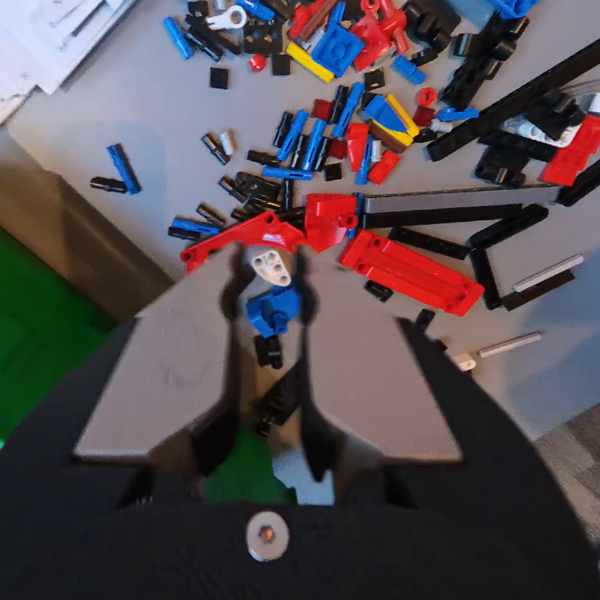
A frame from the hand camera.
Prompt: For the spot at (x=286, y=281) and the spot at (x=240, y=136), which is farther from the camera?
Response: spot at (x=286, y=281)

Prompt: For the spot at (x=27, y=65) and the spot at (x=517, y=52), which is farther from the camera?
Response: spot at (x=517, y=52)

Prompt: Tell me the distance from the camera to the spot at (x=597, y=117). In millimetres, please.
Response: 186

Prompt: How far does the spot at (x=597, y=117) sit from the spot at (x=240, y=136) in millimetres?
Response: 174

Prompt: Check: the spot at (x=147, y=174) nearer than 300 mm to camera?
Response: Yes

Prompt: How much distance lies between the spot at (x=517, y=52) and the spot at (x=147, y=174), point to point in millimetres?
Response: 180

